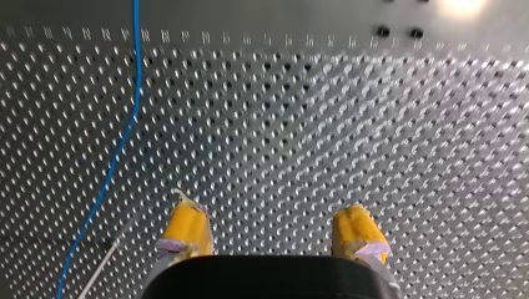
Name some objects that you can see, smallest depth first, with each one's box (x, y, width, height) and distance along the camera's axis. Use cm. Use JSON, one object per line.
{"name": "black screw", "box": [409, 27, 15, 12], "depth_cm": 34.2}
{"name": "black screw", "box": [376, 25, 15, 12], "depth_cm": 34.5}

